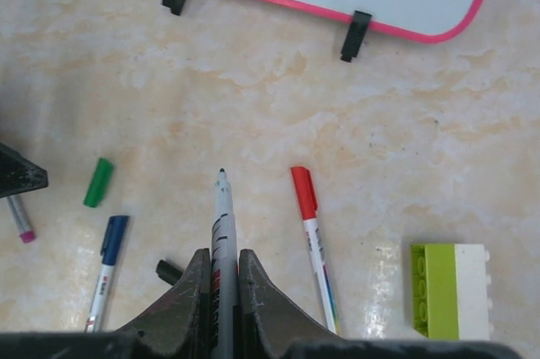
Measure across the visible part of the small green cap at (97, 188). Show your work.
True size ≈ 4.1 cm
Endpoints: (91, 206), (107, 160)
Size in the image = √((107 − 91)² + (206 − 160)²) = 49 px
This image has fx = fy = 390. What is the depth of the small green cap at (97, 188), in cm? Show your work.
Distance = focal length × true size ÷ size in the image = 390 × 4.1 ÷ 49 = 32.6 cm
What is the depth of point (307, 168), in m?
0.307
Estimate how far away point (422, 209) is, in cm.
29.4
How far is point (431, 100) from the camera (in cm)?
30.1
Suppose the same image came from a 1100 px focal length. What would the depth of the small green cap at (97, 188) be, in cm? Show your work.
Distance = focal length × true size ÷ size in the image = 1100 × 4.1 ÷ 49 = 92.0 cm
